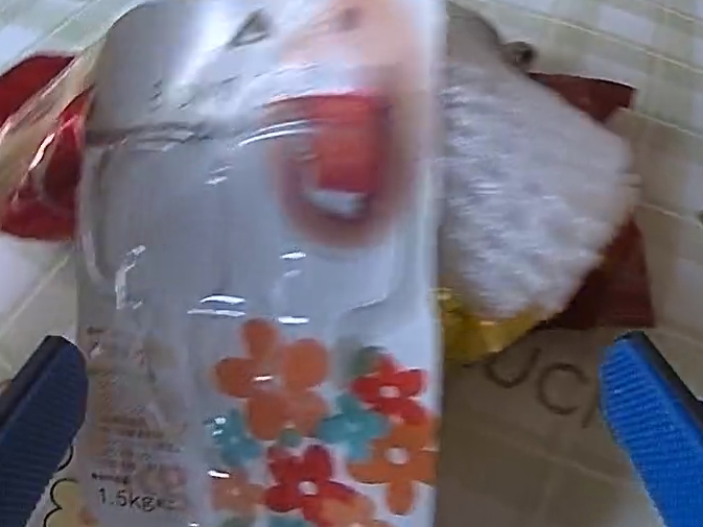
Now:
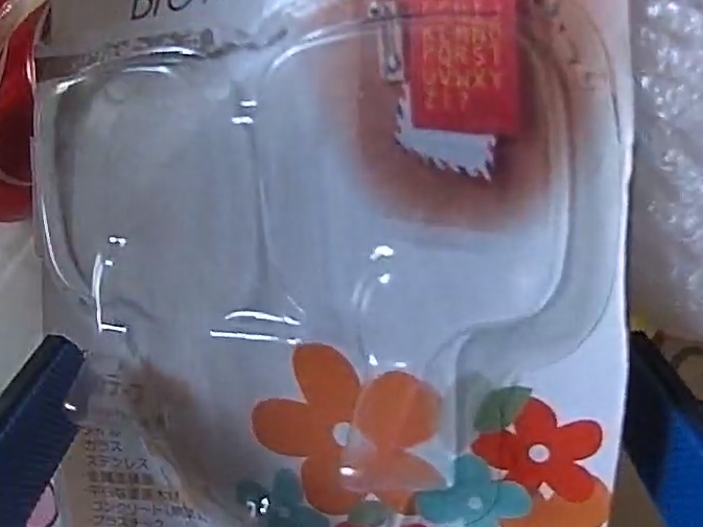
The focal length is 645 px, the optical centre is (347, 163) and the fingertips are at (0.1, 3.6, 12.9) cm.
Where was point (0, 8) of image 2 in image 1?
[48, 83]
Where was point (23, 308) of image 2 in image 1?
[52, 309]
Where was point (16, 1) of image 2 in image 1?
[61, 79]
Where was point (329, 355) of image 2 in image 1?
[264, 326]
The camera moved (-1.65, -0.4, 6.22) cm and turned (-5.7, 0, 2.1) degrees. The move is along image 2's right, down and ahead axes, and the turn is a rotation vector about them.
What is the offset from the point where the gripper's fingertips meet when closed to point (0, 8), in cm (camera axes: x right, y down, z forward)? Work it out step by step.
Match in image 1: (48, 83)
Lens distortion: too large to triangulate
Depth ≈ 16.8 cm
Right of the camera ≈ -10.3 cm
Down from the camera ≈ -4.6 cm
Offset = (right, down, depth) − fingertips = (-10.3, -4.6, 16.8) − (0.1, 3.6, 12.9) = (-10.4, -8.2, 3.9) cm
Between the fingers? no
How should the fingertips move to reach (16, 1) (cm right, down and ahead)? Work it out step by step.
Match in image 1: (61, 79)
Lens distortion: too large to triangulate
Depth ≈ 16.6 cm
Right of the camera ≈ -9.7 cm
Down from the camera ≈ -4.7 cm
Offset = (right, down, depth) − fingertips = (-9.7, -4.7, 16.6) − (0.1, 3.6, 12.9) = (-9.8, -8.3, 3.7) cm
Between the fingers? no
